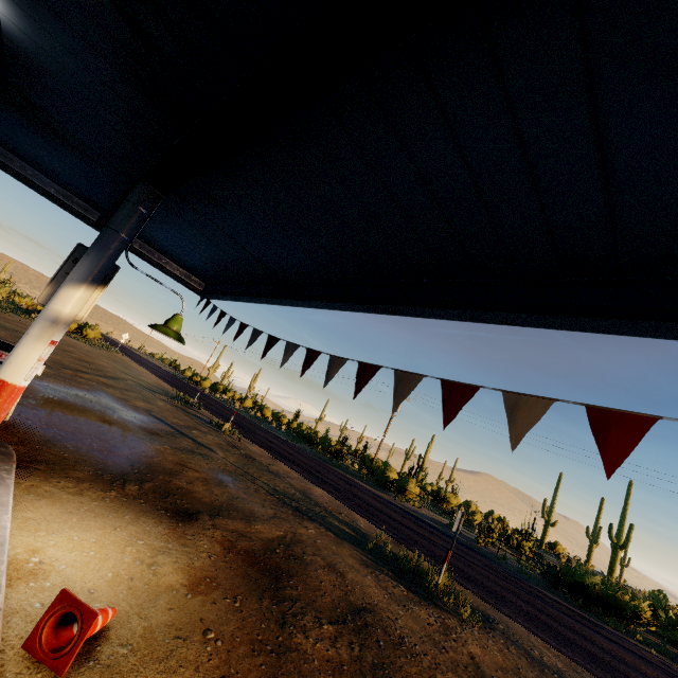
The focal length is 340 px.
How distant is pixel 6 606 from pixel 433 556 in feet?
35.7

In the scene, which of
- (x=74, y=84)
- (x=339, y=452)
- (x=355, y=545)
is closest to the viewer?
(x=74, y=84)

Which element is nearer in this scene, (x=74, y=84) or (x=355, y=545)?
(x=74, y=84)

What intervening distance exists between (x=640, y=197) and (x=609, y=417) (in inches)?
48.9

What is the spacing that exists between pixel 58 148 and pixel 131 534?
17.8 ft

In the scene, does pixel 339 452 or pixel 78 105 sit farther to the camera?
pixel 339 452

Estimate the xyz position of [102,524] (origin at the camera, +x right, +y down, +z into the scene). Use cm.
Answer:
(-325, 256, 466)

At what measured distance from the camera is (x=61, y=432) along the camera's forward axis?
287 inches

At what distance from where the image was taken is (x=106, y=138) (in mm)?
3812

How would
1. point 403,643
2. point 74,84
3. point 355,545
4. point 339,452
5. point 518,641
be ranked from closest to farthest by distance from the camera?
point 74,84
point 403,643
point 518,641
point 355,545
point 339,452

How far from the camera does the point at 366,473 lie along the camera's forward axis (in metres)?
27.6

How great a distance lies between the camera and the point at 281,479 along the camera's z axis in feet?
39.7

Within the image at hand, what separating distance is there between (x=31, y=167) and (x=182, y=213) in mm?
3575

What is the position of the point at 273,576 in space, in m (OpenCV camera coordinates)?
(-1.02, 3.71, 5.29)

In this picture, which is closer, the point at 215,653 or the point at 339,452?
the point at 215,653

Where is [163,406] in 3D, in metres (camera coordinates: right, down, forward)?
(-8.64, 3.31, 16.70)

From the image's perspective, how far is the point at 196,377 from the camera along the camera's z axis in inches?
2093

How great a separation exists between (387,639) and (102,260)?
6291mm

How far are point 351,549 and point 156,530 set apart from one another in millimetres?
4804

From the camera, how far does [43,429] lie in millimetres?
7020

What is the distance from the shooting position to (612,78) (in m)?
1.42

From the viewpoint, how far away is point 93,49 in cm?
262

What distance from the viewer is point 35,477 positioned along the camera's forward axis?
5.12m
